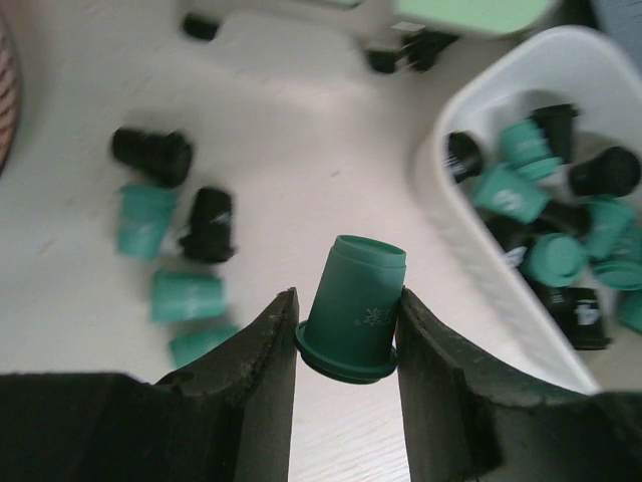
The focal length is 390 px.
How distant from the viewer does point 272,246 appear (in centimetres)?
26.5

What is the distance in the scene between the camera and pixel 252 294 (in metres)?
0.261

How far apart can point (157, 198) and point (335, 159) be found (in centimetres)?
12.1

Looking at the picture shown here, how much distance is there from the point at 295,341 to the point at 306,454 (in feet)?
0.559

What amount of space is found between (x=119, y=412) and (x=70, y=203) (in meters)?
0.252

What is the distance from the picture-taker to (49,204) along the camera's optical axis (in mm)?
240

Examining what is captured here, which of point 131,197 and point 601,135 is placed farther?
point 601,135

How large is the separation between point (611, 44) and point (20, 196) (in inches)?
15.23

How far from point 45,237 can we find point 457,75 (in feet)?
1.013

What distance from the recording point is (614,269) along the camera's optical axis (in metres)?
0.288

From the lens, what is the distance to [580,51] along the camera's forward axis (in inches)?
10.25

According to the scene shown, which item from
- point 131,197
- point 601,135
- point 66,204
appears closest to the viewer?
point 131,197

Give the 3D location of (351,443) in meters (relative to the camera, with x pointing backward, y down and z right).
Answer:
(-0.266, 0.136, 0.020)

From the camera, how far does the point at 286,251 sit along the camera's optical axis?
0.267m

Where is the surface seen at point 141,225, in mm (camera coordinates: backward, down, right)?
(-226, -10, -104)

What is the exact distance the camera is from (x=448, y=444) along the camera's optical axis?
0.077 metres

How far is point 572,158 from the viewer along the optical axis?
0.289 m

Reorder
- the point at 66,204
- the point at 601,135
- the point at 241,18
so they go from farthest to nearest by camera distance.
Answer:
the point at 601,135
the point at 241,18
the point at 66,204

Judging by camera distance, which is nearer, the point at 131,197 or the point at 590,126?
the point at 131,197

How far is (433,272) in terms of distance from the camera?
28.5 centimetres

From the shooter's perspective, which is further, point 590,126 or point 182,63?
point 590,126

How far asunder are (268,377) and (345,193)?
20.5cm

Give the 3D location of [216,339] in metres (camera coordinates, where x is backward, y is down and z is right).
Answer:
(-0.233, 0.058, -0.063)
